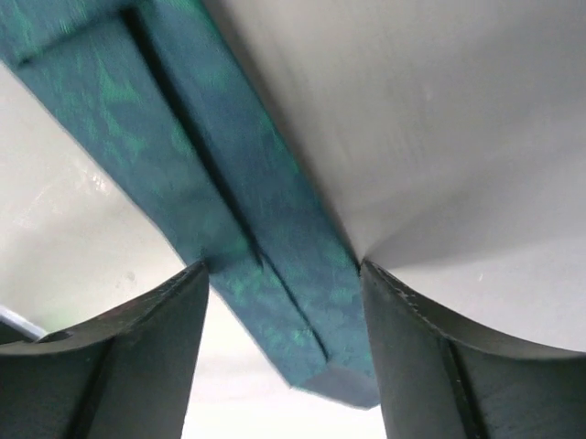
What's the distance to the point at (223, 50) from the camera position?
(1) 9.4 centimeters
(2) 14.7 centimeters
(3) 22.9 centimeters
(1) 9.4 centimeters
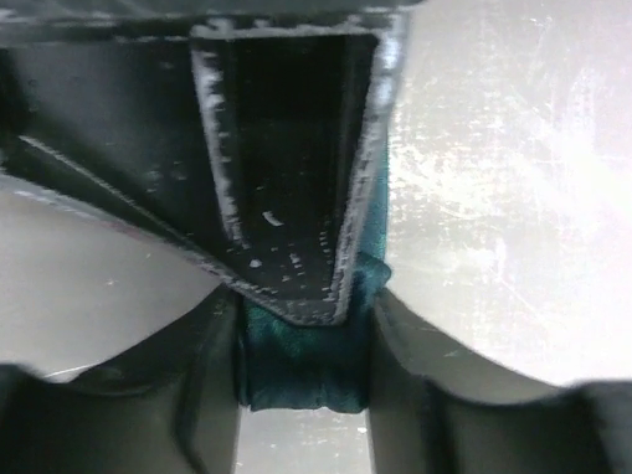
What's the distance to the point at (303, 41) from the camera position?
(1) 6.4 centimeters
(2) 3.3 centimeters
(1) 6.4 centimeters
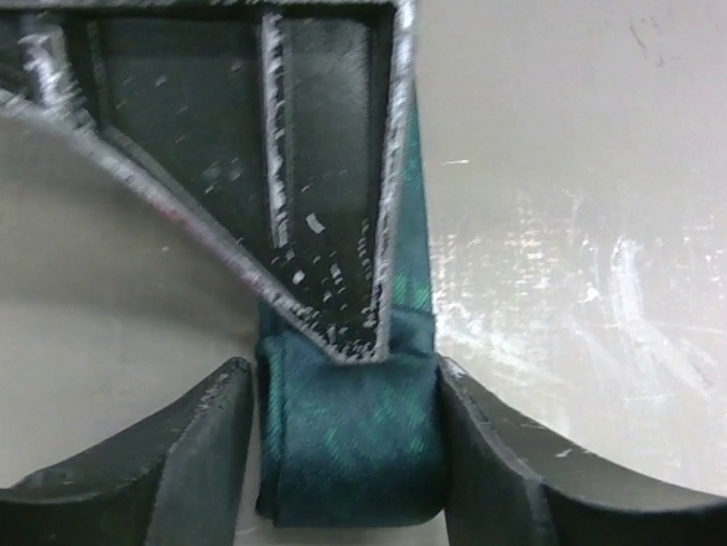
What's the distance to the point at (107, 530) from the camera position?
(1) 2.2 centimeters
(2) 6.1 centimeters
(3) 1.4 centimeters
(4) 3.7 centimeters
(2) 6.1 centimeters
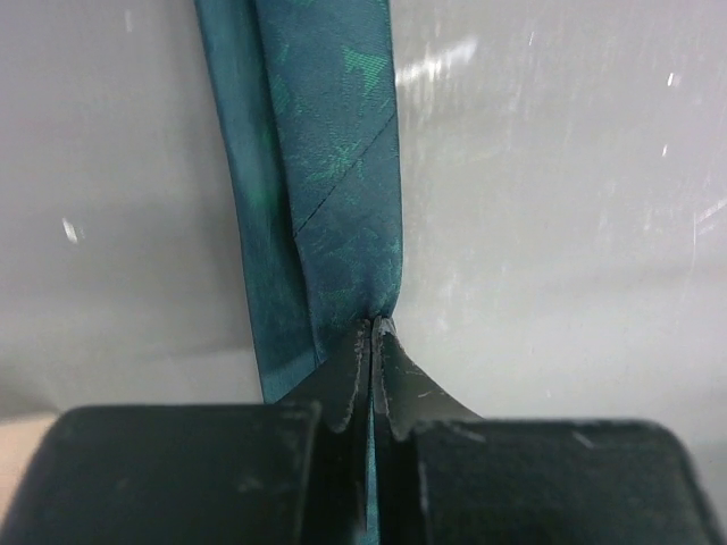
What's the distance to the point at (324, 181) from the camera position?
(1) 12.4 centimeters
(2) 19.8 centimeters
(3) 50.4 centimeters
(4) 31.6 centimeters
(1) 12.4 centimeters
